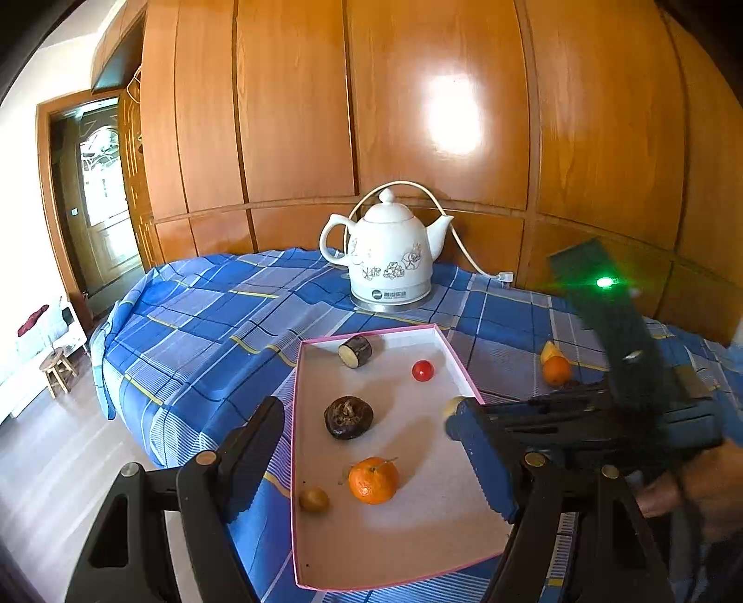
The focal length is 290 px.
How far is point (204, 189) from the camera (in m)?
0.799
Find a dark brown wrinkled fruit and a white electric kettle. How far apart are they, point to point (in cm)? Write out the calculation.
Dark brown wrinkled fruit: pixel (349, 415), depth: about 26.8 cm
White electric kettle: pixel (390, 256), depth: about 43.5 cm
Difference in the image plane: about 20.2 cm
Depth difference = 43.5 - 26.8 = 16.7 cm
Distance = sqrt(difference in the image plane^2 + depth difference^2) = sqrt(20.2^2 + 16.7^2) = 26.2 cm
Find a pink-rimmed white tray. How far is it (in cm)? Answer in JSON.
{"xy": [439, 526], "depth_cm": 18.6}
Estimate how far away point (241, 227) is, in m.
0.822
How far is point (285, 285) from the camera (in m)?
0.602
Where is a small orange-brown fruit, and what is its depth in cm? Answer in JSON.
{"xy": [372, 478], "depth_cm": 19.9}
